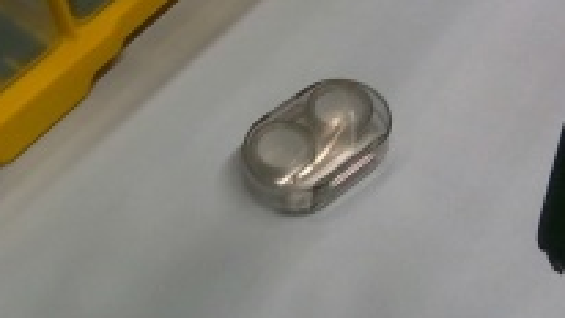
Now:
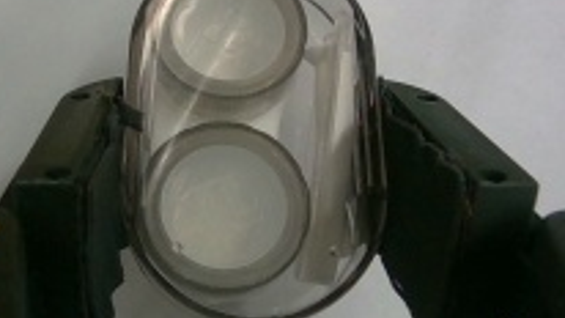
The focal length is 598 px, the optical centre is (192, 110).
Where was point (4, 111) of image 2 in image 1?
[227, 123]
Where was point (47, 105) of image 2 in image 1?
[252, 123]
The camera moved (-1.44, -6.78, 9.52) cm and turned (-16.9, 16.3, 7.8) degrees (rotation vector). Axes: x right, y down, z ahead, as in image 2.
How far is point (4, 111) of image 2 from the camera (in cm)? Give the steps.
Same point in image 1: (227, 123)
Lens distortion: small
Without the rotation = (227, 123) rotated by (16.9, -16.3, -7.8) degrees = (41, -53)
Disparity in y = -53 - 111 = -164 px
Pixels from centre = -53 - 110 = -163 px
Depth = (focal length × move down - pixels from centre × move ahead) / disparity = (598 × (-6.78) - (-163) × 9.52) / (-164) = (-4054.44 - (-1551.76)) / (-164) = -2502.68 / (-164) = 15.3 cm
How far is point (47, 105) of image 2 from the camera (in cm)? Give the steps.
Same point in image 1: (252, 123)
Lens distortion: small
Without the rotation = (252, 123) rotated by (16.9, -16.3, -7.8) degrees = (67, -56)
Disparity in y = -56 - 105 = -161 px
Pixels from centre = -56 - 110 = -166 px
Depth = (focal length × move down - pixels from centre × move ahead) / disparity = (598 × (-6.78) - (-166) × 9.52) / (-161) = (-4054.44 - (-1580.32)) / (-161) = -2474.12 / (-161) = 15.4 cm
